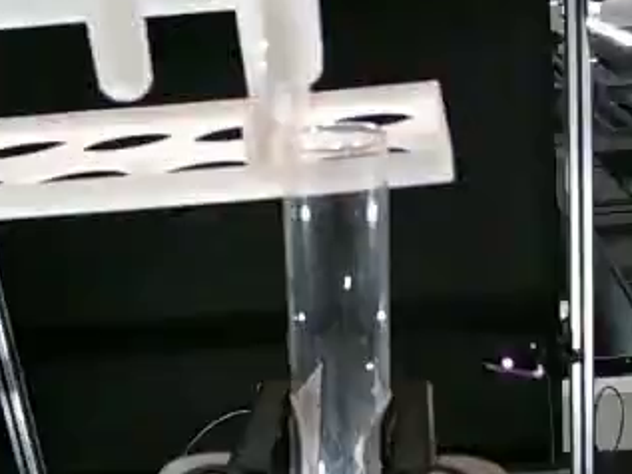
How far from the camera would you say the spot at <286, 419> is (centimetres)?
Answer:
13.9
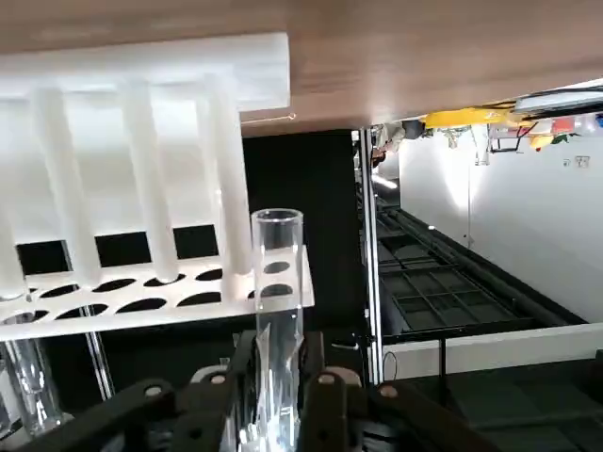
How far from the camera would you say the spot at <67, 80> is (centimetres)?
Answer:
10.8
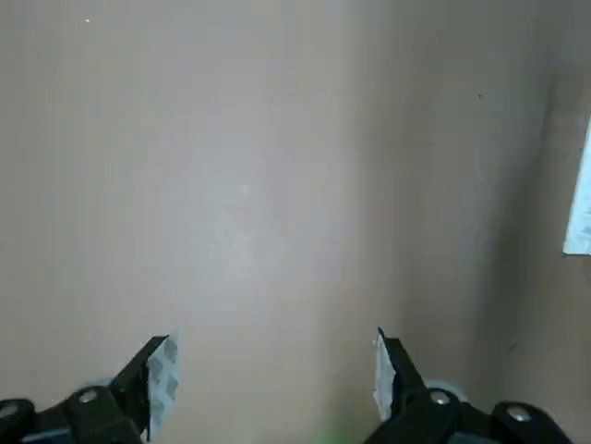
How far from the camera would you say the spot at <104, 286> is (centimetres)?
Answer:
58.0
